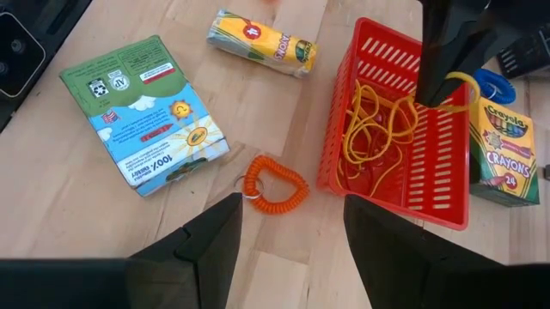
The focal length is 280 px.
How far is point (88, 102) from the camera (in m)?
0.188
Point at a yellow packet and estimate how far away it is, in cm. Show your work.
Location: (245, 38)
Edge pixels: (212, 25), (312, 63)
Size in the image = sqrt((312 - 212)^2 + (63 - 25)^2) = 107 px
True size: about 9.2 cm
Distance = focal length * true size / size in the image = 280 * 9.2 / 107 = 24.1 cm
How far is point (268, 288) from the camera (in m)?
0.211
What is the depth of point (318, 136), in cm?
25.7
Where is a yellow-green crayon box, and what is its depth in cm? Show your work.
Location: (503, 161)
Edge pixels: (503, 107), (504, 204)
Size in the image = sqrt((504 - 503)^2 + (204 - 107)^2) = 97 px
True size: about 10.1 cm
Distance = focal length * true size / size in the image = 280 * 10.1 / 97 = 29.2 cm
